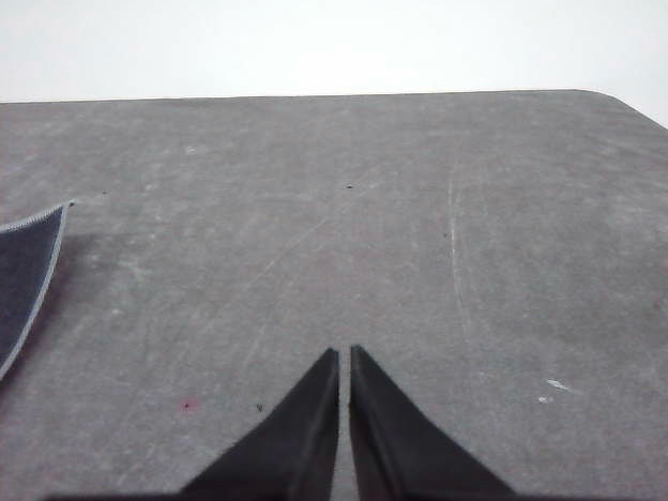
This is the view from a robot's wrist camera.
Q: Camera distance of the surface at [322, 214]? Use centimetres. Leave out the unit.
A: 40.9
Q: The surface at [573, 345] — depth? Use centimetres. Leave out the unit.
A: 27.9
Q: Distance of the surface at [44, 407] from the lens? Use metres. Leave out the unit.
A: 0.252
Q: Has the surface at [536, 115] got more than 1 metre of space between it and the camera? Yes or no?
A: No
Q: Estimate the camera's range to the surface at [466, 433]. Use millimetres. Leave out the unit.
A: 233
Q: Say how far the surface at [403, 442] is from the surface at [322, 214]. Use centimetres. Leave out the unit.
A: 33.6
